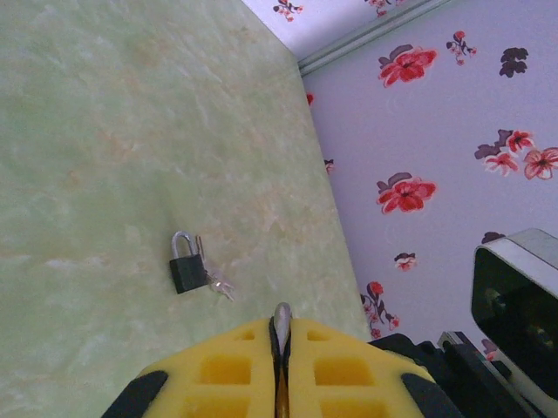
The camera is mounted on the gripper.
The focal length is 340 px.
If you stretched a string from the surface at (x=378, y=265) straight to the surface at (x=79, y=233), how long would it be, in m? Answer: 0.617 m
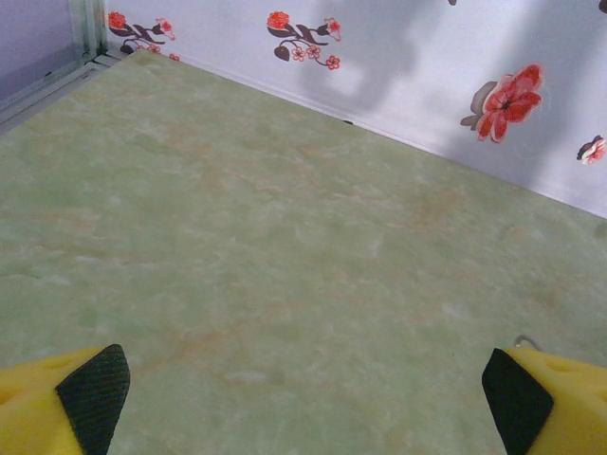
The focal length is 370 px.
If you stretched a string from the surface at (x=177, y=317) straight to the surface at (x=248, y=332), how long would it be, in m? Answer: 0.056 m
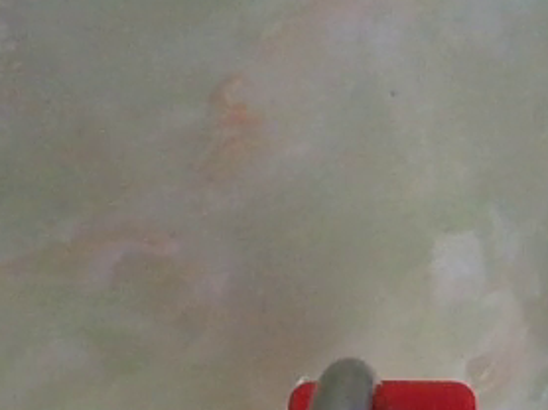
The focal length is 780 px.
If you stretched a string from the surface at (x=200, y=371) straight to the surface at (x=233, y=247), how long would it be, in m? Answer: 0.020 m
